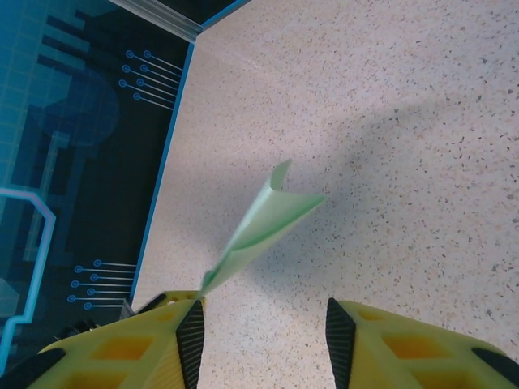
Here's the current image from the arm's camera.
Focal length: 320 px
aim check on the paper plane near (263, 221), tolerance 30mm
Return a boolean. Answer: false
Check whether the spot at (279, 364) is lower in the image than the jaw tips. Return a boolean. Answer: true
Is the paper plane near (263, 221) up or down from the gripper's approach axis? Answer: down
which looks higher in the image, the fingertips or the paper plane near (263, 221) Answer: the paper plane near (263, 221)
